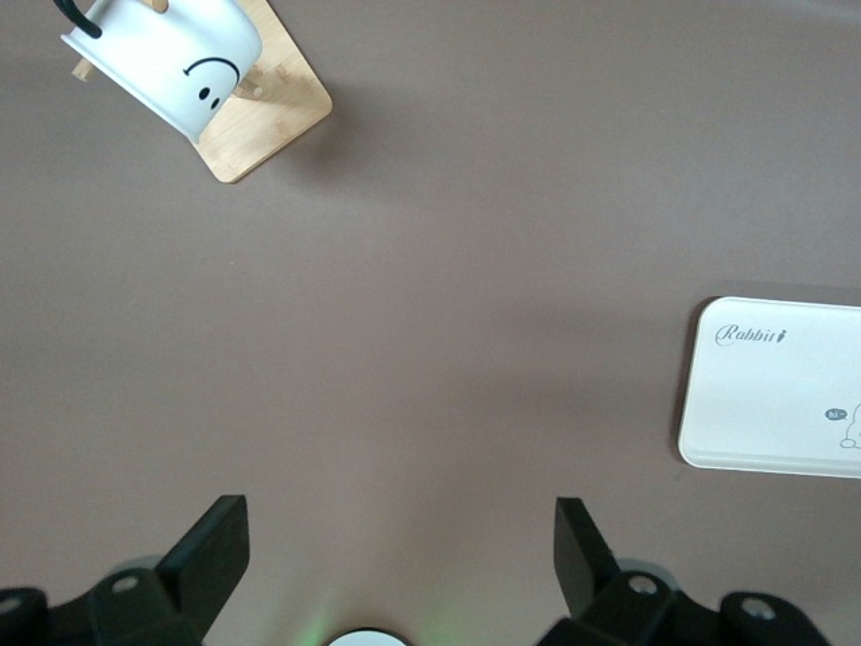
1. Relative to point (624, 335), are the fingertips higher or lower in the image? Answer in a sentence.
In the image, the fingertips appear lower than point (624, 335).
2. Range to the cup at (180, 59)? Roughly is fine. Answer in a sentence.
The image puts the cup at (180, 59) at a depth of 13 in.
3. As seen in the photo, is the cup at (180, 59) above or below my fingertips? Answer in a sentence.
In the photo, the cup at (180, 59) is above the fingertips.
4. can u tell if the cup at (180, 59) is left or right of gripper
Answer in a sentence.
To center on the cup at (180, 59), the arm must translate left.
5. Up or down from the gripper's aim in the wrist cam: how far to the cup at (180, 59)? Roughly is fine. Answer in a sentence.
In the wrist view, the vertical jog that puts the tool tip in line with the cup at (180, 59) is 8 in up.
